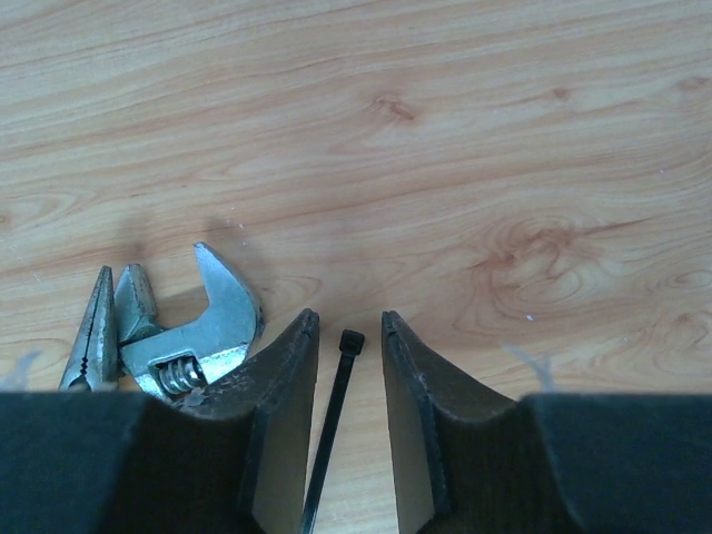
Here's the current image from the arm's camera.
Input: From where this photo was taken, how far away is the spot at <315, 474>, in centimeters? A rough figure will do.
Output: That's 15 cm.
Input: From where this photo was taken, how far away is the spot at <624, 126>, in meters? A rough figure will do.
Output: 0.15 m.
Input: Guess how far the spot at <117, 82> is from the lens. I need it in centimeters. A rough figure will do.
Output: The depth is 15 cm.
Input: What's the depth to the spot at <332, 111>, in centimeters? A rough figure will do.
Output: Its depth is about 15 cm.
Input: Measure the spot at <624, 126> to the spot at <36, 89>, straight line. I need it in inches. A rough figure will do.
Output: About 8 in apart.
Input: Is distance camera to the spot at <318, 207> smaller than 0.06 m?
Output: no
